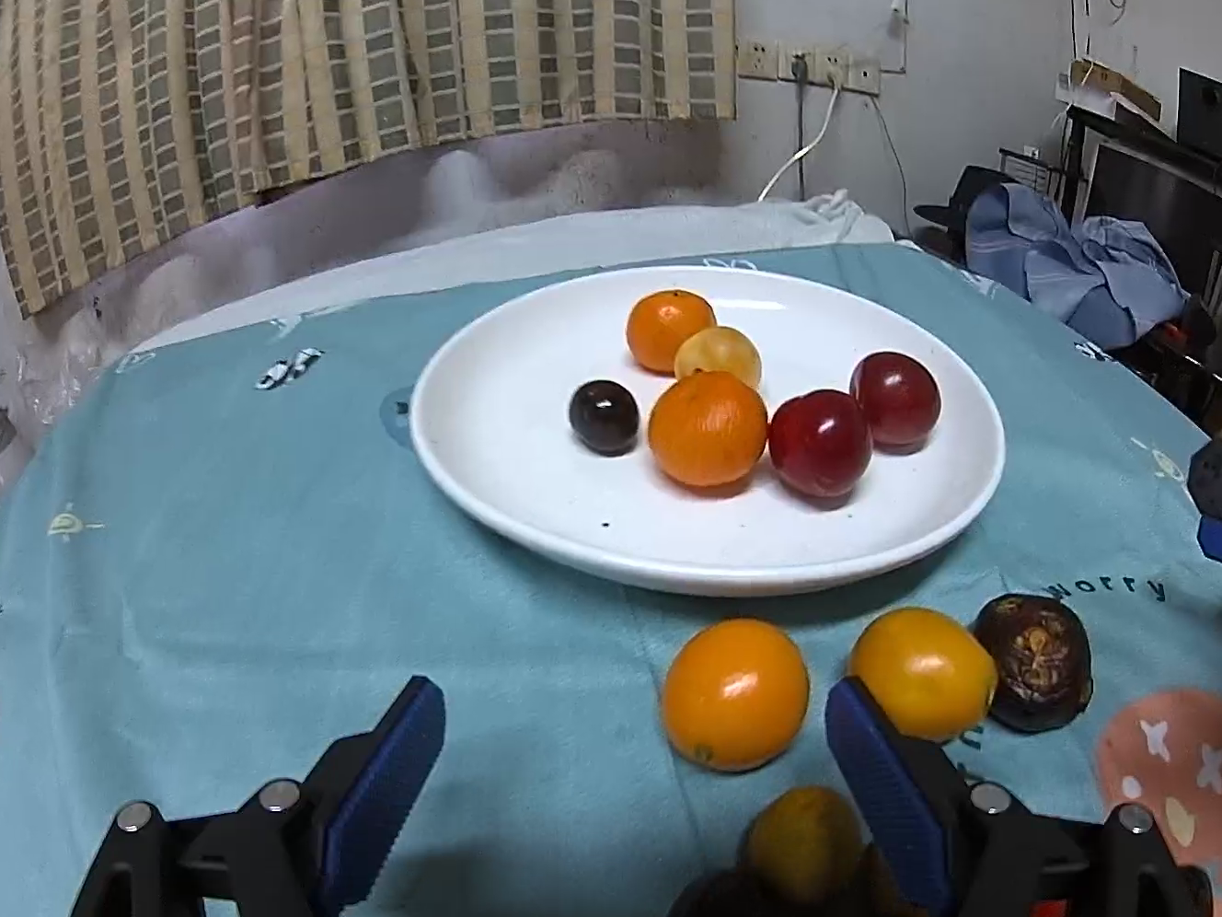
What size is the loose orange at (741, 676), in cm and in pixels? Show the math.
Physical span ≈ 3.9 cm
Edges: (711, 770), (760, 621)
Span in the image = √((760 - 711)² + (770 - 621)²) = 157 px
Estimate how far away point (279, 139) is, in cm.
57.6
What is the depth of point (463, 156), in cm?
80.6
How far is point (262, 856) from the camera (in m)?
0.05
